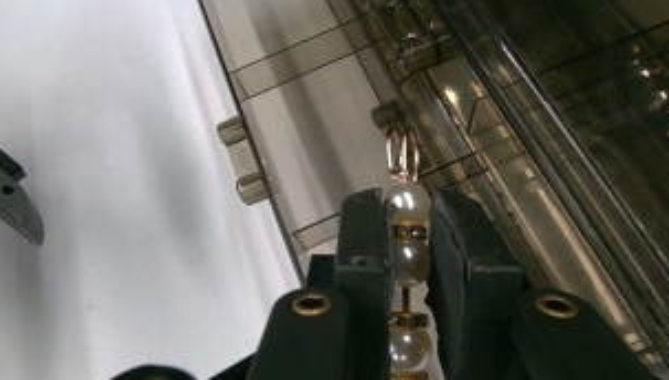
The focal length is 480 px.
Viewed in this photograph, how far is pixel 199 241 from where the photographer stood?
0.726 feet

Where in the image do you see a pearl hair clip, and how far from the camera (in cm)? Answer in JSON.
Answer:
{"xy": [405, 248], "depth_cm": 9.1}

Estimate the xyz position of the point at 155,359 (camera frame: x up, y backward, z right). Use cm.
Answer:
(-7.0, -20.2, -7.4)

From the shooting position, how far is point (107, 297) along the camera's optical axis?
21.6 cm

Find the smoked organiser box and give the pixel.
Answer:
(597, 93)

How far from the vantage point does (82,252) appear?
22.7 cm

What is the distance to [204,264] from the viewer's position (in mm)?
216

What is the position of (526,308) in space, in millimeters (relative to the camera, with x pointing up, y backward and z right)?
(-17, -67, 27)

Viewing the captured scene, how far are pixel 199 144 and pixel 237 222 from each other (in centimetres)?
4.8

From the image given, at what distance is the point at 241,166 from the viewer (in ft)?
0.573

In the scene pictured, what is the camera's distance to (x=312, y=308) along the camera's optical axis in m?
0.070

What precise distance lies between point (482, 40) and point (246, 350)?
14.9 centimetres

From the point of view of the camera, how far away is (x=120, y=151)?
24.8 centimetres

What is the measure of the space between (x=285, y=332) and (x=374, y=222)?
2.9cm

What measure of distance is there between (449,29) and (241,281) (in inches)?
5.41

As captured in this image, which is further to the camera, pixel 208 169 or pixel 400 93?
pixel 208 169

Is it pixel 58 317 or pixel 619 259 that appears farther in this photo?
pixel 58 317

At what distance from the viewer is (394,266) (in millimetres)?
90

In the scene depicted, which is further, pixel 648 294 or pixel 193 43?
pixel 193 43
